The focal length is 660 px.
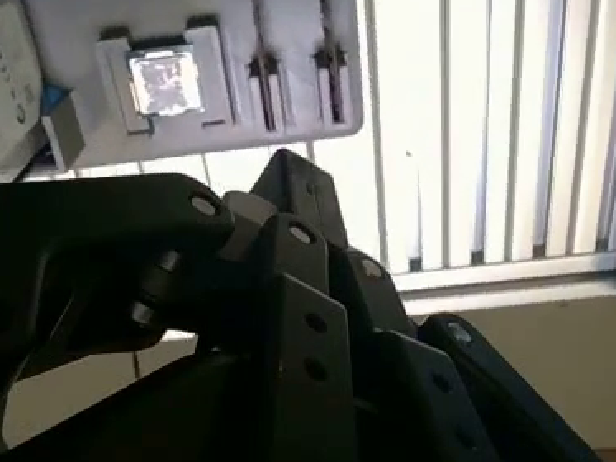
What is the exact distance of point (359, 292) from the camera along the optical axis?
0.383 ft

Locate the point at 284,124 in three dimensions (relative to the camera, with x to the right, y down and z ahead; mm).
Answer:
(-13, -59, 362)

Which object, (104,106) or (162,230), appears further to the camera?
(104,106)

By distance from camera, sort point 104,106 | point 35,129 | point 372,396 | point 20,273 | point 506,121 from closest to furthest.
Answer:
1. point 20,273
2. point 372,396
3. point 35,129
4. point 104,106
5. point 506,121

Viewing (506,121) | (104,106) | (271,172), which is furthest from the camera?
(506,121)

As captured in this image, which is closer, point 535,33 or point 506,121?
point 535,33

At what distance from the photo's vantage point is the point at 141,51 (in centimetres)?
33.2

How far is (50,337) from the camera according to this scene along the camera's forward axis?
0.303 ft

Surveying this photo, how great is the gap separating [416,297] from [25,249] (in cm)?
37.8

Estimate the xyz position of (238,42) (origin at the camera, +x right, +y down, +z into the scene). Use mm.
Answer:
(-37, -100, 339)

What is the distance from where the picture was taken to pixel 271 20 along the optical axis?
1.098 ft

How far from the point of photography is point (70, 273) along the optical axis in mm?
90

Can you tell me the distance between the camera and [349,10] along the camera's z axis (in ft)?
1.101

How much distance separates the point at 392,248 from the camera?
1.386 feet

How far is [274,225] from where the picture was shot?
0.119 metres

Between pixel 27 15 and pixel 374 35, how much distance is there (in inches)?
7.22

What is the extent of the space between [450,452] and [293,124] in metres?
0.299

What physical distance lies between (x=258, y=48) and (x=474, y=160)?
0.480 ft

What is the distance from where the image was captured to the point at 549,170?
0.402 metres

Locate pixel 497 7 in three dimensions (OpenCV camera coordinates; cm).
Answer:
(10.1, -11.9, 34.8)

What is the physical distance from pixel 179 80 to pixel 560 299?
28.6cm

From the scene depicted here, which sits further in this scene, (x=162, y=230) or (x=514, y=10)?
(x=514, y=10)

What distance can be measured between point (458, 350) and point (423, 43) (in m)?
0.275
